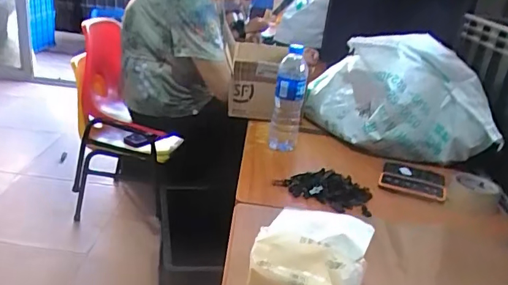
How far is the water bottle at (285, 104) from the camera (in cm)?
106.3
